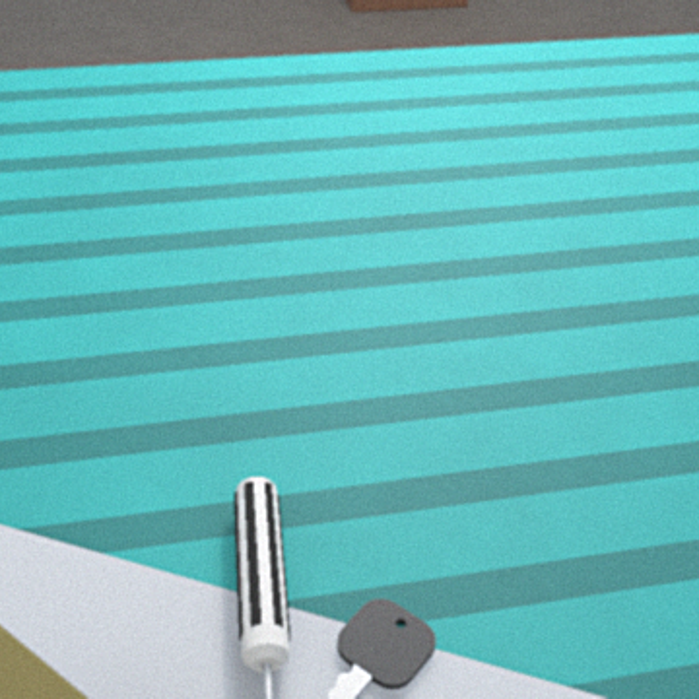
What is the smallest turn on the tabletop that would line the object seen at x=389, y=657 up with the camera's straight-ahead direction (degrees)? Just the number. 34
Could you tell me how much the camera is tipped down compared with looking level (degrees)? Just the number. 39
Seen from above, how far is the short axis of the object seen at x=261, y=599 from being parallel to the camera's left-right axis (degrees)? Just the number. 10
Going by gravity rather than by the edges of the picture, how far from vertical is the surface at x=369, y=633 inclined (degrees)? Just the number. 90
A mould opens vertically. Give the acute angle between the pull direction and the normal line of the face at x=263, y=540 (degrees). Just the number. 8
